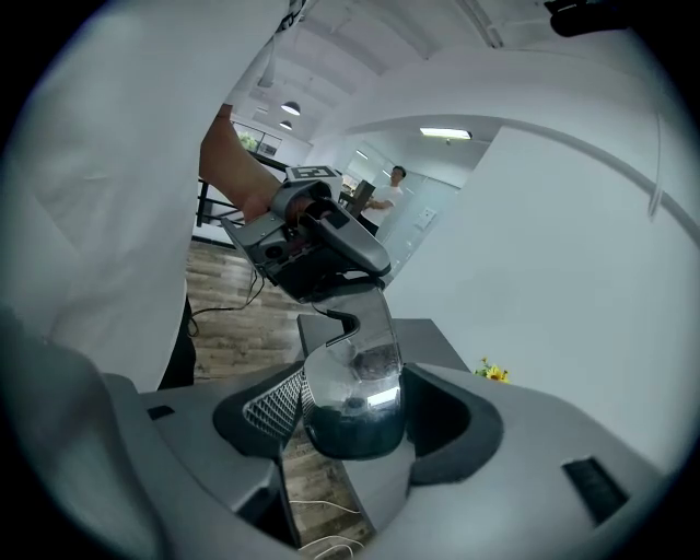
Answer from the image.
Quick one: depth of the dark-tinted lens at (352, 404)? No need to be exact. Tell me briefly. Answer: The camera sees the dark-tinted lens at (352, 404) at a depth of 0.1 meters.
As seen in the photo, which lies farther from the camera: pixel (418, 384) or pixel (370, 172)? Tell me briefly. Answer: Between pixel (418, 384) and pixel (370, 172), the object deeper in the scene is pixel (370, 172).
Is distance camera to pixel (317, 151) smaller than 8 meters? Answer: Yes.
